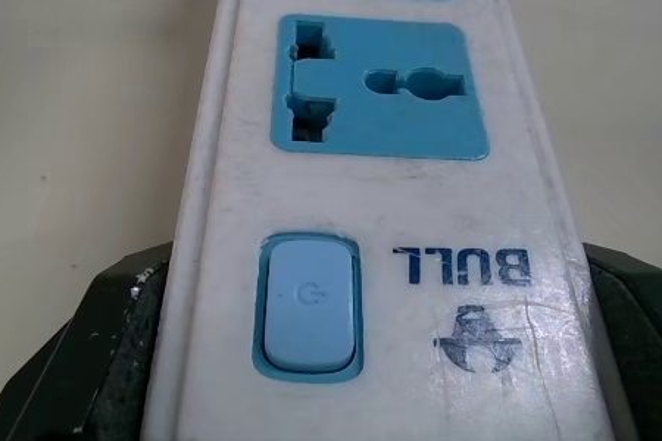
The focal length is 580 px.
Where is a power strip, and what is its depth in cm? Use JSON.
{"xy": [384, 344], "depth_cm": 6.9}
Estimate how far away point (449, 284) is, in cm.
7.4
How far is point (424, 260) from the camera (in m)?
0.076
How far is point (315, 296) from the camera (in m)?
0.071
